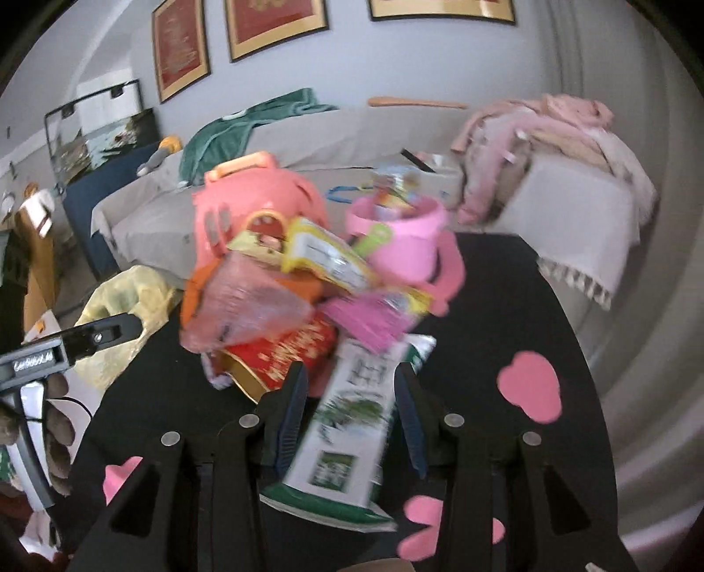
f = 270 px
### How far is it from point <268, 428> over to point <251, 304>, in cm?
10.9 cm

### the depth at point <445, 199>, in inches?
24.2 in

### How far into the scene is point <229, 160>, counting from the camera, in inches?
50.5 in

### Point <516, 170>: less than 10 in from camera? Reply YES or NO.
NO

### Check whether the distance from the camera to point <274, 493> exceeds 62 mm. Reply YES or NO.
YES

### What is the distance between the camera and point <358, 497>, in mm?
122 mm

